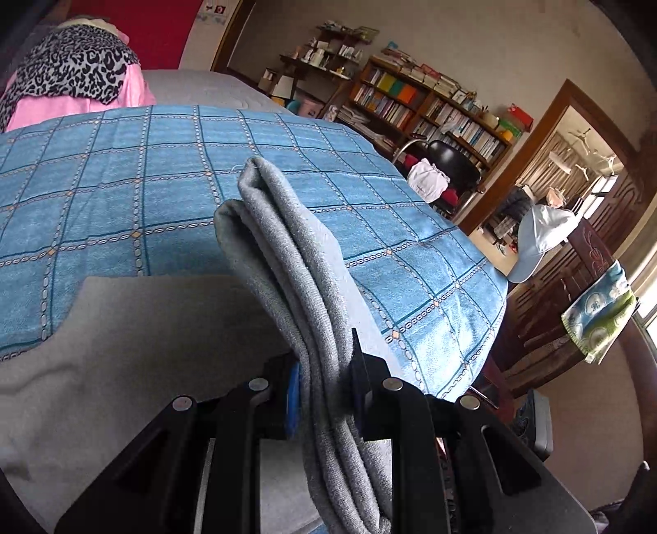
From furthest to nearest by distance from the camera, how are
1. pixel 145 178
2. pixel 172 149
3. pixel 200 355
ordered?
pixel 172 149 → pixel 145 178 → pixel 200 355

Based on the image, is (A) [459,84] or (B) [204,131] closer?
(B) [204,131]

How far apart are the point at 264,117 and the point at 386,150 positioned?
181.9 centimetres

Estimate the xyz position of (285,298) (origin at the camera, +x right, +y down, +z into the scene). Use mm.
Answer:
(-18, 13, 112)

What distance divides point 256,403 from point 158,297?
0.20 meters

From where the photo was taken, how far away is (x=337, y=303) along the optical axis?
4.20 inches

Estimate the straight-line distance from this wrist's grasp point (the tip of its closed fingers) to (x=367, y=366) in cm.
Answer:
4.2

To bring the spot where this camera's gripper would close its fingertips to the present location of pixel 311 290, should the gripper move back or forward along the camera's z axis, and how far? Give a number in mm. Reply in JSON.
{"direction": "back", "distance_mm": 26}

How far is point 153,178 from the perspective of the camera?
12.88 inches

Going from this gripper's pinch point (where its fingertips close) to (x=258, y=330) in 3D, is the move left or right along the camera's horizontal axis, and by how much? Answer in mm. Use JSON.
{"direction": "left", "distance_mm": 66}

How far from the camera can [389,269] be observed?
416 millimetres

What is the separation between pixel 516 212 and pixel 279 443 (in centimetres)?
415.1

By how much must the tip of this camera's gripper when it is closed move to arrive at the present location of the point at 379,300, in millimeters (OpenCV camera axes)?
(76, 6, 216)

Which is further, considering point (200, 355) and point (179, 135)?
point (179, 135)

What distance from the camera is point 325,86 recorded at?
2600 mm

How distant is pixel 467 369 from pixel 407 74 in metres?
2.51

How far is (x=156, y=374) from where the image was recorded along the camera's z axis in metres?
0.16

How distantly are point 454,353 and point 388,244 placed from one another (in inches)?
9.40

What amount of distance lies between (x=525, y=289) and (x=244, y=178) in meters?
2.31

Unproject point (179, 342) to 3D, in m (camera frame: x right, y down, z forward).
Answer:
(-0.132, 0.064, 0.193)

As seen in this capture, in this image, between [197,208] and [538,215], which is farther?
[538,215]

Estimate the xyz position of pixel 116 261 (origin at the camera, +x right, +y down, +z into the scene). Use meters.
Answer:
(-0.241, -0.011, 0.217)

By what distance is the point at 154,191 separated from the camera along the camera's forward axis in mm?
311

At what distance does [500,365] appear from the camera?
25.51 inches

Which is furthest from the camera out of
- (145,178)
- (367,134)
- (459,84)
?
(367,134)

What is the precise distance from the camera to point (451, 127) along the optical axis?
1.69m

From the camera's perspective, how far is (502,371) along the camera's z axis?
0.64 m
